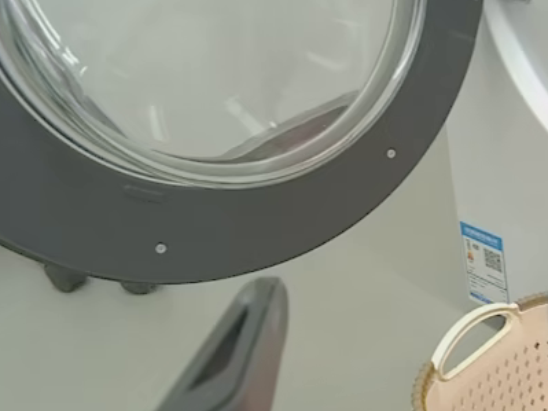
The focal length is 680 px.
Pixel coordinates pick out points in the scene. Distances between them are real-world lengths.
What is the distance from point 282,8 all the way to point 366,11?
0.204 ft

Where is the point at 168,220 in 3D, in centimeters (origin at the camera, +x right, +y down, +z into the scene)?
(-7.4, 1.2, 50.0)

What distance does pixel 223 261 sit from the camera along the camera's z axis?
0.527 metres

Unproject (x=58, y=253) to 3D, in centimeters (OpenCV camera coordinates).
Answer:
(-14.2, 3.3, 47.8)

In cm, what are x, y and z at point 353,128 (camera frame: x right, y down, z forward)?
(5.9, -5.8, 52.0)

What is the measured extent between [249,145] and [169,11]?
0.322 ft

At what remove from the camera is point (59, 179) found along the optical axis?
1.522ft

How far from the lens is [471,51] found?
0.567 meters

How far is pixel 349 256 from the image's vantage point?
101.6 centimetres

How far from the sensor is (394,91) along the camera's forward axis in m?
0.523

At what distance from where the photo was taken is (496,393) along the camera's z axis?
562mm

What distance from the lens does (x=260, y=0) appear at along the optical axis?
470 mm

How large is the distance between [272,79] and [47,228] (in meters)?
0.178

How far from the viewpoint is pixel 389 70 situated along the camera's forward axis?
513 mm

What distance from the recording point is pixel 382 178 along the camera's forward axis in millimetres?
557
